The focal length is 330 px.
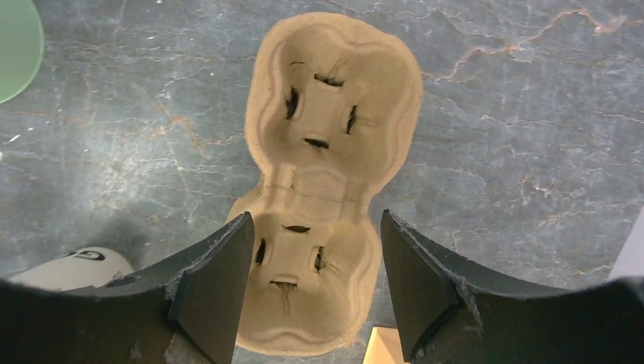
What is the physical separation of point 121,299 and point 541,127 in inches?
14.79

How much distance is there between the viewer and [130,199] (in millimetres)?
263

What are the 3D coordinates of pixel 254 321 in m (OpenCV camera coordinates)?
(-0.043, 0.091, 0.215)

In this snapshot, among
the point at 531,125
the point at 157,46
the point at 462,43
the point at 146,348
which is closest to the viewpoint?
the point at 146,348

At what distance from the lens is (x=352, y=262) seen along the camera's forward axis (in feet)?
0.743

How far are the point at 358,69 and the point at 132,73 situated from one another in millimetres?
172

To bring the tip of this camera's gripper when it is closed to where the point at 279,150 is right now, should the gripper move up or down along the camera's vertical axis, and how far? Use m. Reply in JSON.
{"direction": "up", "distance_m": 0.038}

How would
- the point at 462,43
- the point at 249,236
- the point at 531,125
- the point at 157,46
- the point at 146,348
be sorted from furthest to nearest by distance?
the point at 531,125 → the point at 462,43 → the point at 157,46 → the point at 249,236 → the point at 146,348

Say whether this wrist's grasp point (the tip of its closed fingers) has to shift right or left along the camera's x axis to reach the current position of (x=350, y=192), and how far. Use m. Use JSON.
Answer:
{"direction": "right", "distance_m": 0.021}

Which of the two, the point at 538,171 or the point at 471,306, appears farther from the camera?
the point at 538,171

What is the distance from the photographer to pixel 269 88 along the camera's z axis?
187 mm

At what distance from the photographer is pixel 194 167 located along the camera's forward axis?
10.56 inches

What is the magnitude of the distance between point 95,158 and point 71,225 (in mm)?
58

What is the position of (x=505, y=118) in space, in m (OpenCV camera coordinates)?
(0.178, -0.062, 0.314)

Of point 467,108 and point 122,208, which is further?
point 467,108

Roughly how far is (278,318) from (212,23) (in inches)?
8.89

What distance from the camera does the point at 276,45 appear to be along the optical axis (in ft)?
0.605

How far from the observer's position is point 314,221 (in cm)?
20.8

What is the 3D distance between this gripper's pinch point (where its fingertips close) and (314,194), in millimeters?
55

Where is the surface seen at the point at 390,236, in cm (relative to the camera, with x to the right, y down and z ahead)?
(2.9, 2.2, 13.4)

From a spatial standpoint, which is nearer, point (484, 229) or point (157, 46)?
point (157, 46)

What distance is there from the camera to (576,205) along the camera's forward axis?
1.132ft

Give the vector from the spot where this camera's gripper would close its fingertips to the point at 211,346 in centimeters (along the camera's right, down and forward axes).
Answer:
(-3.0, 3.0, -5.6)

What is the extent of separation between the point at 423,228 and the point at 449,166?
0.064 m

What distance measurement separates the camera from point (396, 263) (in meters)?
0.123

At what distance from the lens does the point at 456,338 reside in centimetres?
7.0

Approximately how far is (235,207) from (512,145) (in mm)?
270
